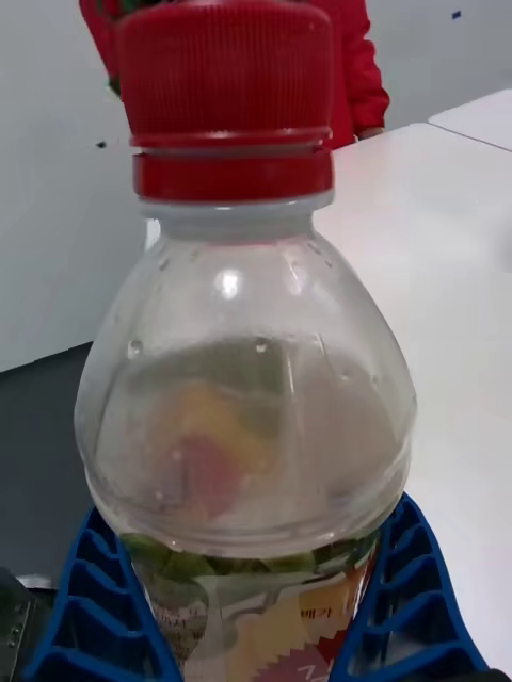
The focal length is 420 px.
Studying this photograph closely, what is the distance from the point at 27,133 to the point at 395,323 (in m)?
1.41

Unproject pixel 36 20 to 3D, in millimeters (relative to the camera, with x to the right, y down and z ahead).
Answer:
(-600, -906, 1161)

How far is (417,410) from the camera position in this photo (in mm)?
331

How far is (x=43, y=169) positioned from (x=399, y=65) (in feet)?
4.18

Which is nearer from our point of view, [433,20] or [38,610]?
[38,610]

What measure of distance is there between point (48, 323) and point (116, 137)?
867 millimetres

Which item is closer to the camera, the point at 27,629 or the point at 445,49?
the point at 27,629

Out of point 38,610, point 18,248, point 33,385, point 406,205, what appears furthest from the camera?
point 33,385

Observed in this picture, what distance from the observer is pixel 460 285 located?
436 millimetres

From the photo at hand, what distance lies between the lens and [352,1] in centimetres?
81.2

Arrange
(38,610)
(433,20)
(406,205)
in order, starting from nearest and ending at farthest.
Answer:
(38,610) < (406,205) < (433,20)

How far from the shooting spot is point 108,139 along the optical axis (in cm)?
138.8

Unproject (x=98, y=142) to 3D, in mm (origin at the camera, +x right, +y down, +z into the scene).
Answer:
(-510, -676, 1389)

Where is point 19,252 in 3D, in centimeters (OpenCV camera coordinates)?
(-88.6, -35.4, 159.1)

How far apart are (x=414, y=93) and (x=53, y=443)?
6.125ft

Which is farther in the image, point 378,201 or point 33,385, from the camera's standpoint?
point 33,385

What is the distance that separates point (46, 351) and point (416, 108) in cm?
184.2

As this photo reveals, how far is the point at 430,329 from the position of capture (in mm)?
398

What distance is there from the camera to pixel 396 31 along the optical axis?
4.491 feet

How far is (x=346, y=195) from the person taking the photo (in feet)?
2.25

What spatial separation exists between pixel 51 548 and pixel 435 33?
2069mm

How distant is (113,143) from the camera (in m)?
1.40

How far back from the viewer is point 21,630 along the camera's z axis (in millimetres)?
327
